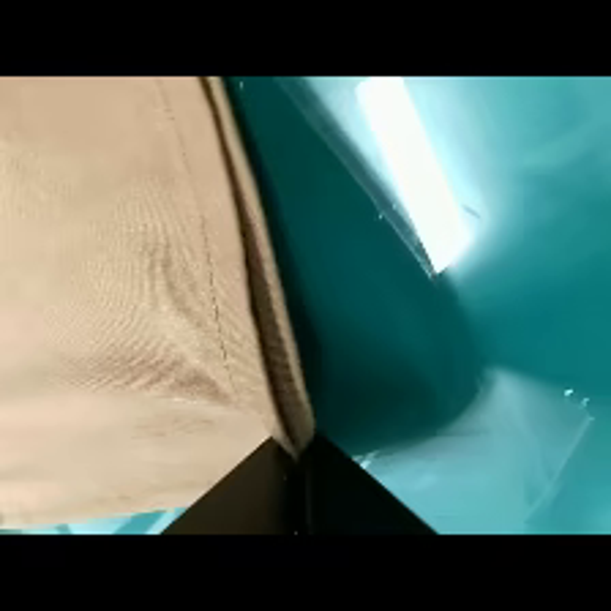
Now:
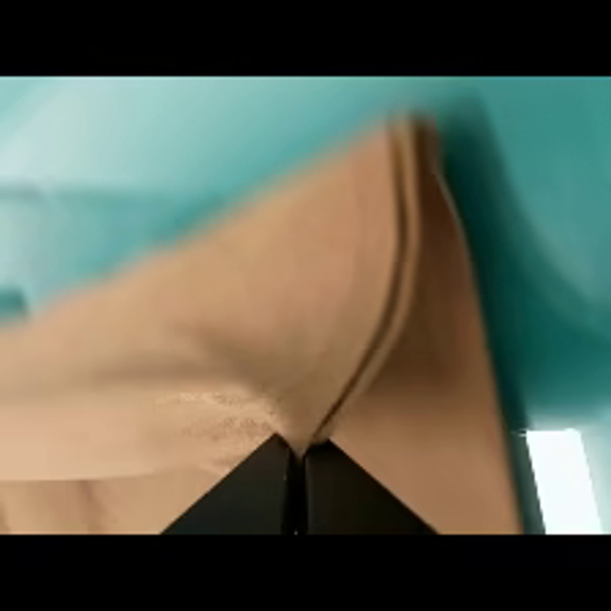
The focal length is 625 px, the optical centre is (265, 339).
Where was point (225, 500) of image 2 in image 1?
on the gripper
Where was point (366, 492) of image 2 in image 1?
on the gripper
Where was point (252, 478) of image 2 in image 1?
on the gripper
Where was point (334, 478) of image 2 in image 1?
on the gripper
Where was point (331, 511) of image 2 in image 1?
on the gripper
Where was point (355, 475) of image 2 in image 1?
on the gripper
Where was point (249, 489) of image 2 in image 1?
on the gripper
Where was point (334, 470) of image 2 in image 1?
on the gripper
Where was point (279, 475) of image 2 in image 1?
on the gripper
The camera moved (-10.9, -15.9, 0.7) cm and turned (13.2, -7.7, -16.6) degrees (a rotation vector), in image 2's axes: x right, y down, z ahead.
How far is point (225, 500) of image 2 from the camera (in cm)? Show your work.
Match in image 1: it moves with the camera, so can't triangulate
Depth ≈ 14.2 cm
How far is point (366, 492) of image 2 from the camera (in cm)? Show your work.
Match in image 1: it moves with the camera, so can't triangulate
Depth ≈ 14.4 cm
